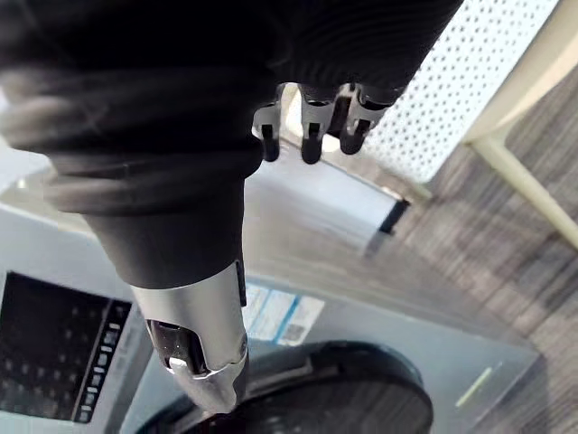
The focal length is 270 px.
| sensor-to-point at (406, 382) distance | 30.4 centimetres |
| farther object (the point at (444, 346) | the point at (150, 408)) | the point at (444, 346) |
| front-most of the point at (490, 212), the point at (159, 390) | the point at (159, 390) |
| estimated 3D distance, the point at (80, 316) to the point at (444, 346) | 40.2 centimetres |
